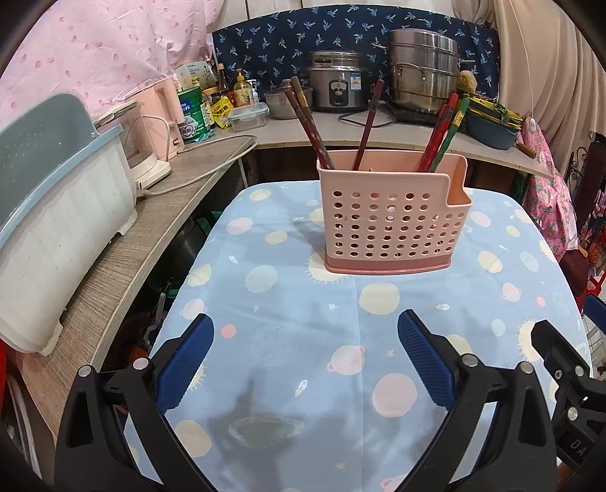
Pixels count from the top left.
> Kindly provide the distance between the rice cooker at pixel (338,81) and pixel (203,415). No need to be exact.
38 in.
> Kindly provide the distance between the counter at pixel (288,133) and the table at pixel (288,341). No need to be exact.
24 in.
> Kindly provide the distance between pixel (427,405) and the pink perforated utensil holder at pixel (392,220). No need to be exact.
8 in.
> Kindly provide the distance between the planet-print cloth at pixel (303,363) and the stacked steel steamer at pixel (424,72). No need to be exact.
34 in.
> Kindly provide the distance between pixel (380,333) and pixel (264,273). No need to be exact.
7 in.
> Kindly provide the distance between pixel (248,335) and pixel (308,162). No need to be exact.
25 in.
